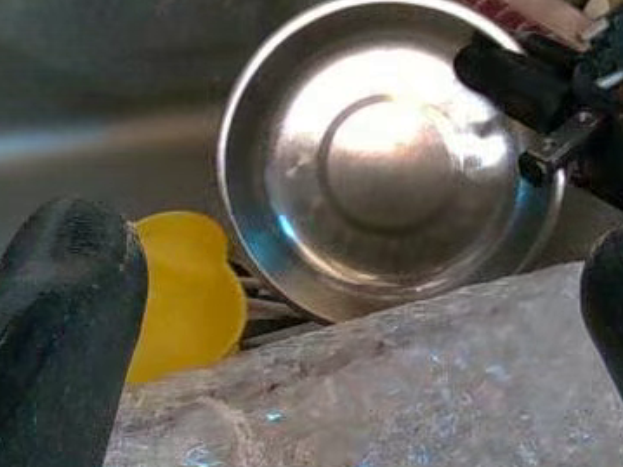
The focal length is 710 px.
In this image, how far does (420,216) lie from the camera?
34.5 centimetres

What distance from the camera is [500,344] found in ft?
0.570

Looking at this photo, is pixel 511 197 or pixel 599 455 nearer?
pixel 599 455

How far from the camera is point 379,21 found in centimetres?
31.2

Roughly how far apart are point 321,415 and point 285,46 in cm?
20.6

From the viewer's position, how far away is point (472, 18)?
0.297 metres

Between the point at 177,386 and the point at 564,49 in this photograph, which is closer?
the point at 177,386

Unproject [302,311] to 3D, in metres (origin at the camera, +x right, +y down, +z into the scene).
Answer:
(-0.004, 0.038, 0.338)

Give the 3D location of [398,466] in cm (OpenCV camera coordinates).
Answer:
(1.8, 4.8, 14.4)

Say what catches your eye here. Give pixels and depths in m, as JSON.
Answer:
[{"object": "steel bowl", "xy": [367, 174], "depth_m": 0.344}]

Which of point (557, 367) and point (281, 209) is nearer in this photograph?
point (557, 367)

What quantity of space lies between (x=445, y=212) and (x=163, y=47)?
23.1 cm

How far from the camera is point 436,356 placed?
0.166 m

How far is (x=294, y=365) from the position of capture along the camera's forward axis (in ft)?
0.509

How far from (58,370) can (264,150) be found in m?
0.273

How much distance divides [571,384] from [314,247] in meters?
0.196

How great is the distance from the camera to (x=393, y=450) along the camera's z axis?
0.146 meters

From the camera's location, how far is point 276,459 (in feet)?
0.451
